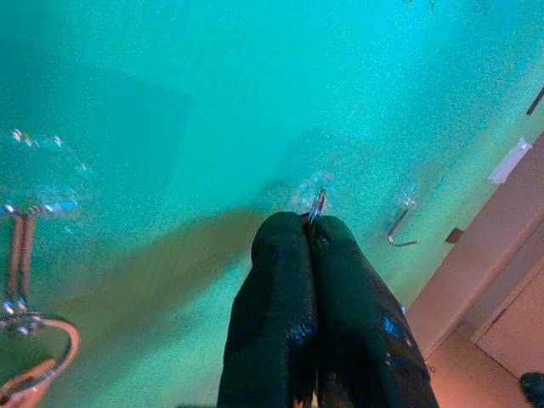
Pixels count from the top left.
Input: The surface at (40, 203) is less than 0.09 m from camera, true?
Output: Yes.
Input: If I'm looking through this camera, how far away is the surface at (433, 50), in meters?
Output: About 0.123 m.
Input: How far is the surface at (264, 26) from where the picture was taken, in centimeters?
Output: About 7.3 cm.
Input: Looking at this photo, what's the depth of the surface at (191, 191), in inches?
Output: About 3.4 in.
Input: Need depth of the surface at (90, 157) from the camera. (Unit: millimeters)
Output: About 65 mm.
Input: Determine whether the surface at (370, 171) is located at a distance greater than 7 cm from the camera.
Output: Yes.
